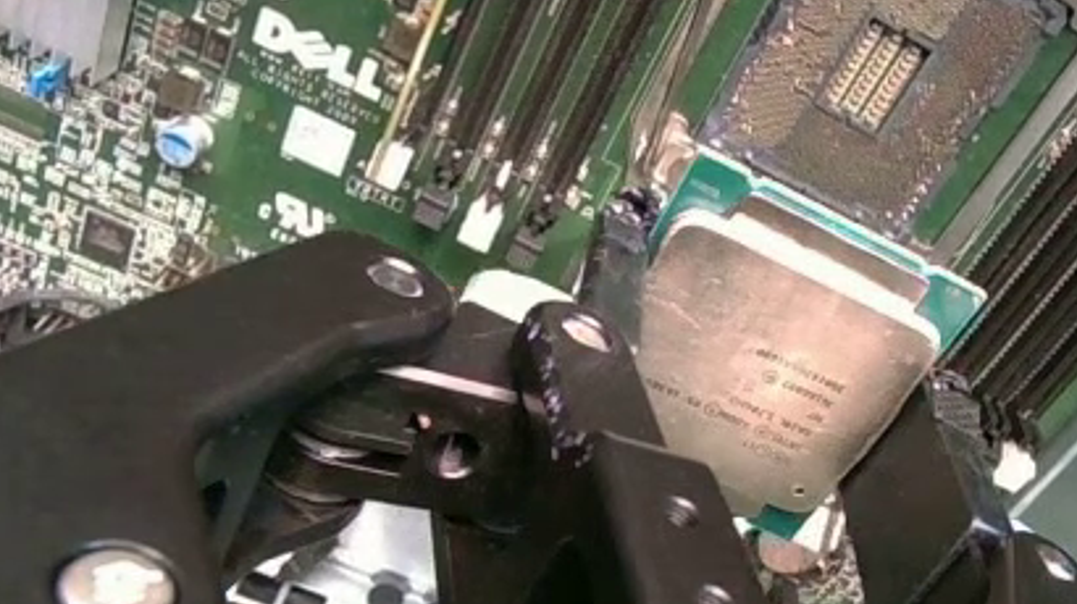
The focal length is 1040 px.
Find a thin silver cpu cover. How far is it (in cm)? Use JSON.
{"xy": [789, 345], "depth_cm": 14.3}
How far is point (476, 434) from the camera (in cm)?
10.7
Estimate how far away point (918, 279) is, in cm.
14.5
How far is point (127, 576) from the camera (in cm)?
6.2
